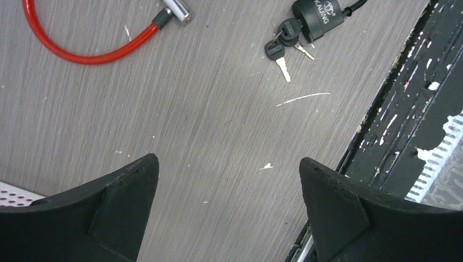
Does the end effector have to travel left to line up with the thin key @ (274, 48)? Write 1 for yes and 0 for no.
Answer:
0
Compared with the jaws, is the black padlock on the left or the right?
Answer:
Right
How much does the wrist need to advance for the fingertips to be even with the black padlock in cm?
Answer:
Roughly 22.6 centimetres
